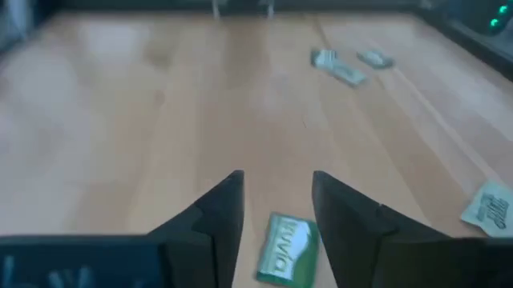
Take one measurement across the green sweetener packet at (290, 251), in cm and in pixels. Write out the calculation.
Physical span ≈ 3.7 cm
Edges: (265, 246), (316, 257)
Span in pixels = √((316 - 265)² + (257 - 246)²) = 52 px
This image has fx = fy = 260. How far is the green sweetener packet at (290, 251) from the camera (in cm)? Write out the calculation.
Distance from the camera = focal length · physical span / span in pixels = 260 · 3.7 / 52 = 18.5 cm
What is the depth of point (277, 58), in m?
0.395
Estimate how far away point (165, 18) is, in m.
0.498
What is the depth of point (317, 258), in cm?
18.2
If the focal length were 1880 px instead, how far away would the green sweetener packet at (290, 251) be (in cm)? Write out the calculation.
Distance from the camera = focal length · physical span / span in pixels = 1880 · 3.7 / 52 = 133.8 cm
